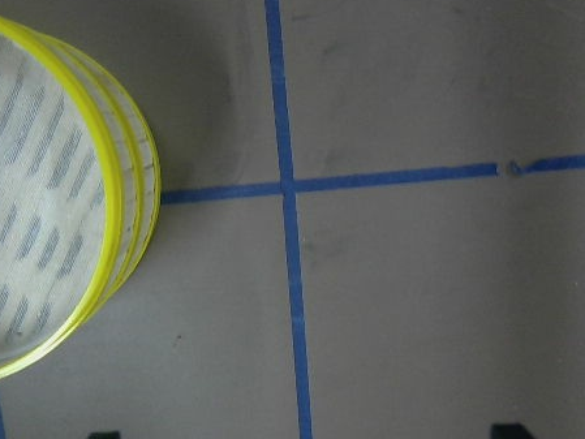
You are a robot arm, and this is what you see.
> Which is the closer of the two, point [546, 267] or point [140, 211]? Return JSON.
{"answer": "point [140, 211]"}
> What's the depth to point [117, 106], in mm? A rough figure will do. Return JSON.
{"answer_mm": 372}
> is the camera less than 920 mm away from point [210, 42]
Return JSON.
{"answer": true}
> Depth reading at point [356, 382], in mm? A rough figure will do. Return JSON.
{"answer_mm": 475}
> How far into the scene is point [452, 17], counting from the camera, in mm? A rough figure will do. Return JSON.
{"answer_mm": 431}
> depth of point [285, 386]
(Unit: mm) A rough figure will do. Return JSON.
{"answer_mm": 473}
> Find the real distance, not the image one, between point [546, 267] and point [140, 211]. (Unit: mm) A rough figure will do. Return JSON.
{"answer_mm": 304}
